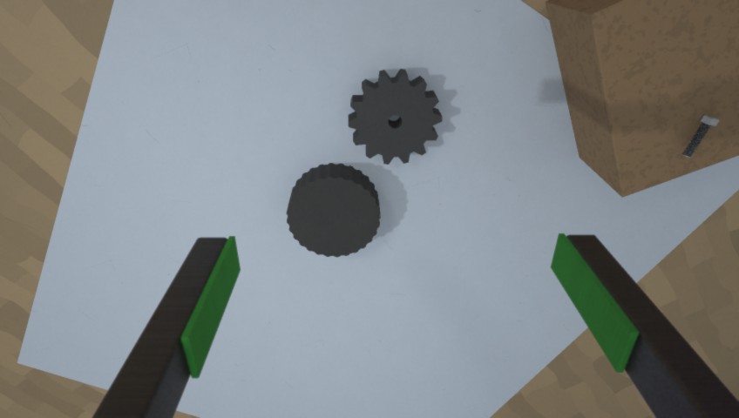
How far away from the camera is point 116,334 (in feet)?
1.081

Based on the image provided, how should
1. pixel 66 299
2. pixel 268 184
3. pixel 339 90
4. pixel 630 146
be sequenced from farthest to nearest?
1. pixel 66 299
2. pixel 268 184
3. pixel 339 90
4. pixel 630 146

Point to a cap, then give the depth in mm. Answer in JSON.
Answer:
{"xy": [334, 210], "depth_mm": 260}

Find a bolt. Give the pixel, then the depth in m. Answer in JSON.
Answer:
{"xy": [700, 133], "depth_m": 0.203}

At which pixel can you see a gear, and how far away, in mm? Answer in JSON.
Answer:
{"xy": [389, 104], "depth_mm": 236}

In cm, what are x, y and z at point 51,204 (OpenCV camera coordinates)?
(-19.4, -0.3, 27.4)

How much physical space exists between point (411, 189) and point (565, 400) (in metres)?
0.250

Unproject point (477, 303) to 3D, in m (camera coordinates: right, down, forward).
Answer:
(0.078, 0.068, 0.324)

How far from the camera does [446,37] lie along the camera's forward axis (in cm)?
23.1

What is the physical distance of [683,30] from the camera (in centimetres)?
18.4

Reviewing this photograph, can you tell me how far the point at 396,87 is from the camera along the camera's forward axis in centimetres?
23.1

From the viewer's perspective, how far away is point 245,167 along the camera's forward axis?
265mm

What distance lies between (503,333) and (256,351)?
0.618 feet

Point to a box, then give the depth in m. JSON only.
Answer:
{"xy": [648, 84], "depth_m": 0.195}

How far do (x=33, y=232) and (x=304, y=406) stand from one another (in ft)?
0.780

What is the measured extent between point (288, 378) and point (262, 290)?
0.301 feet

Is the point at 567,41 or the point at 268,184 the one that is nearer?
the point at 567,41

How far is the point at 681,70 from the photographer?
7.57 inches

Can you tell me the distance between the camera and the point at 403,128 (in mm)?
243

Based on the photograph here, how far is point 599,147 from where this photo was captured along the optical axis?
0.229 m

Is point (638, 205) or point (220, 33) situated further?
point (638, 205)
